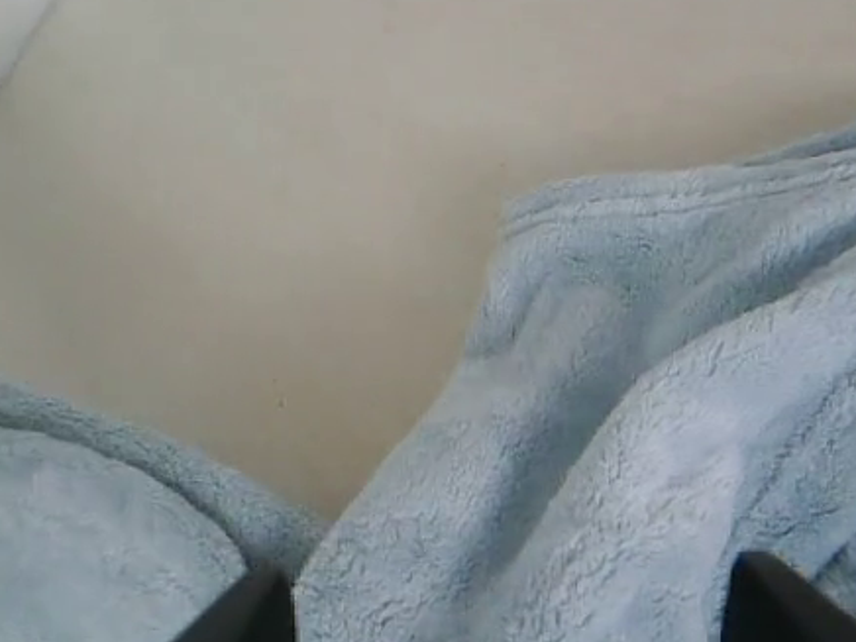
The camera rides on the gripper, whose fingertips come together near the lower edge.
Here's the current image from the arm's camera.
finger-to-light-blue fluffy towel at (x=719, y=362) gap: 15 cm
